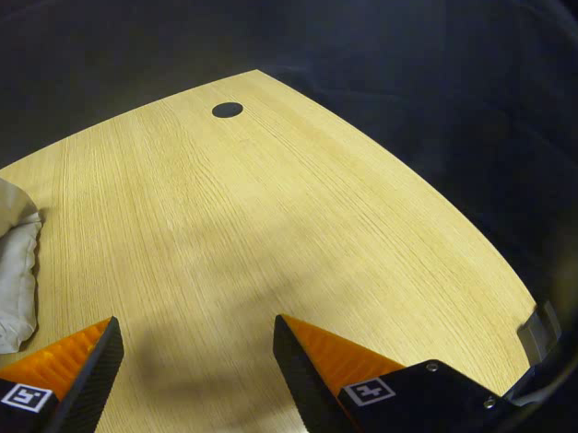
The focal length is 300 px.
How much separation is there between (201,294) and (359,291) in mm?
148

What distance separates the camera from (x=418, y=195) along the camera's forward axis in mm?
341

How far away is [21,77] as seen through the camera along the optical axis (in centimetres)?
26.8

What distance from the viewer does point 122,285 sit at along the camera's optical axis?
252 mm

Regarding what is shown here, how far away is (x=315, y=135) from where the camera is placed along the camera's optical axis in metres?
0.413

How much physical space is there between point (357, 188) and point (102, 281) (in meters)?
0.307

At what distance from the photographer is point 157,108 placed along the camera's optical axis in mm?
474

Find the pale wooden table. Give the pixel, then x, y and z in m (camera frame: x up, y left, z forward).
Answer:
[243,228], at (-0.014, 0.047, 0.309)

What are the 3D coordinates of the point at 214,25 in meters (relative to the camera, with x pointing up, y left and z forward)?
(0.381, 0.100, 0.407)

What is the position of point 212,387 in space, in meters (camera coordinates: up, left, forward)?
(-0.160, 0.048, 0.200)

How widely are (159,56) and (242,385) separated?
21.47 inches

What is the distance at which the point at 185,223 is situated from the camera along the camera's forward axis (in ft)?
1.006

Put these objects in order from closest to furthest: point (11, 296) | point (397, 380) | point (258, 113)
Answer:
point (397, 380)
point (11, 296)
point (258, 113)

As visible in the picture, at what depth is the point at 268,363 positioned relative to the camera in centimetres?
21.8

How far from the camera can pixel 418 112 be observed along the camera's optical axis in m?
0.584

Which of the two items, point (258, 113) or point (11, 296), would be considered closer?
point (11, 296)

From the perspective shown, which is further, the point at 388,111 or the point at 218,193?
the point at 388,111

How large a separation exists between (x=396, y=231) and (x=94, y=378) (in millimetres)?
300
